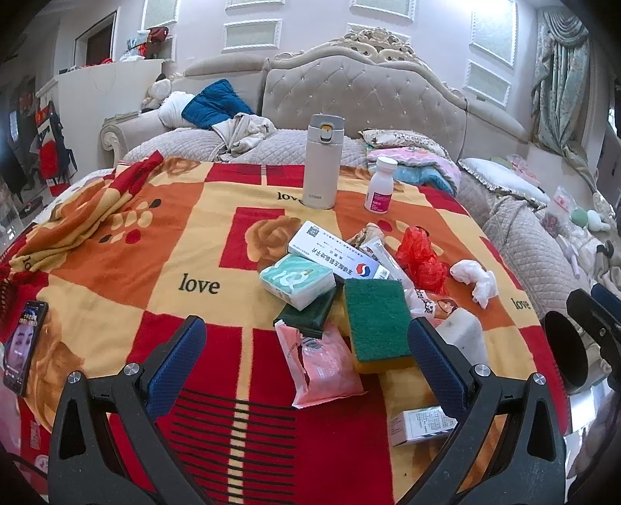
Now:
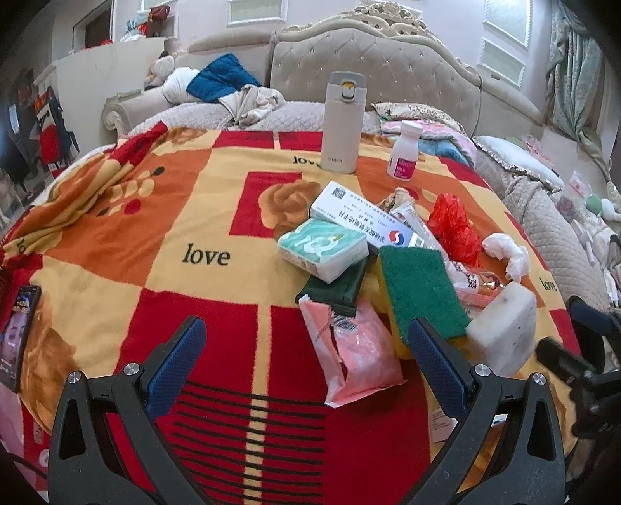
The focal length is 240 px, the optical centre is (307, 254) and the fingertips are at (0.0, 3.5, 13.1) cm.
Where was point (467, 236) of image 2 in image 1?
[431, 266]
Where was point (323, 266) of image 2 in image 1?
[295, 297]
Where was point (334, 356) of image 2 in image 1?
[301, 369]
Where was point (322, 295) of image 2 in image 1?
[295, 320]
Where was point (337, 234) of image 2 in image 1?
[308, 270]
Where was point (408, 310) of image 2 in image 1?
[365, 333]
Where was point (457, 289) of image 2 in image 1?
[413, 314]
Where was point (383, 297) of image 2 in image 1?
[346, 322]
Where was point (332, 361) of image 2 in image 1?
[299, 372]
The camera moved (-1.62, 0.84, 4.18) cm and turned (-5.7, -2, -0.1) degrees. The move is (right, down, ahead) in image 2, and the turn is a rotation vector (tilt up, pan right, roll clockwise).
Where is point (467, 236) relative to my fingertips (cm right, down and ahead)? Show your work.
Match in image 1: (431, 266)
Lens distortion: too large to triangulate
Estimated depth ~ 23.6 cm
Right of the camera ~ 19.0 cm
Down from the camera ~ -2.0 cm
From the fingertips = (right, down, depth) - fingertips = (19.0, -2.0, 23.6) - (0.0, 3.5, 13.1) = (19.0, -5.5, 10.5) cm
Between the fingers? no
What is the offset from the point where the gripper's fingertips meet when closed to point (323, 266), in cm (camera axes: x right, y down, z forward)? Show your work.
Match in image 1: (295, 297)
Lens distortion: small
Corrected for the turn = (295, 297) rotated by (5.7, 2, 0.1) degrees = (303, 273)
Disparity in x = 303 - 323 = -20 px
Pixels from centre = 303 - 307 = -4 px
Depth = (focal length * move right - pixels from centre * move ahead) / disparity = (240 * (-1.62) - (-4) * 4.18) / (-20) = (-388.8 - (-16.72)) / (-20) = -372.08 / (-20) = 18.6 cm
Right of the camera = (x - centre x) * depth / focal length = (323 - 307) * 18.6 / 240 = 1.2 cm
Down from the camera = (y - centre y) * depth / focal length = (266 - 254) * 18.6 / 240 = 0.9 cm
From the fingertips = (right, down, depth) - fingertips = (1.2, 0.9, 18.6) - (0.0, 3.5, 13.1) = (1.2, -2.6, 5.5) cm
Between the fingers? no
